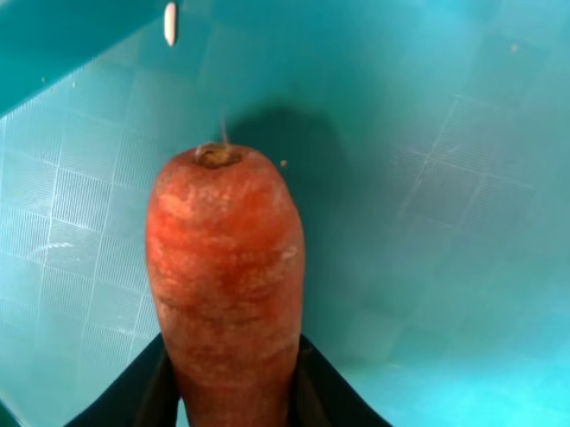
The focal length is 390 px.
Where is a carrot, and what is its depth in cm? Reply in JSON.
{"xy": [223, 225], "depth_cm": 6.5}
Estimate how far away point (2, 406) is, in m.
0.111
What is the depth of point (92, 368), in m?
0.105
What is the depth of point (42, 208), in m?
0.090
